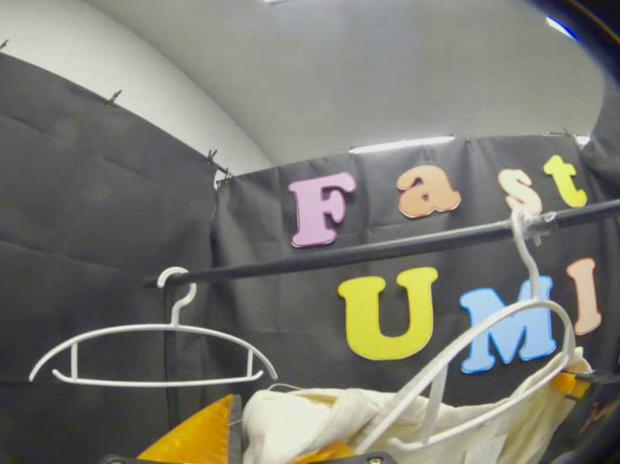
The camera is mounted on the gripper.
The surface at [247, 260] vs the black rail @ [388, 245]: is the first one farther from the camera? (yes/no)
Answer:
yes
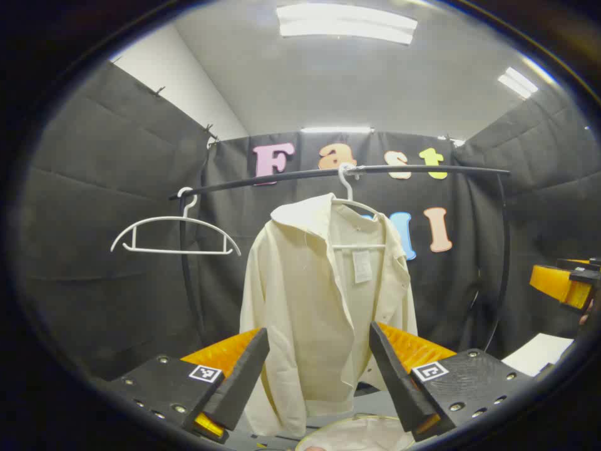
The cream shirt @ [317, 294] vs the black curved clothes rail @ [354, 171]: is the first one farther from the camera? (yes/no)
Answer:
no
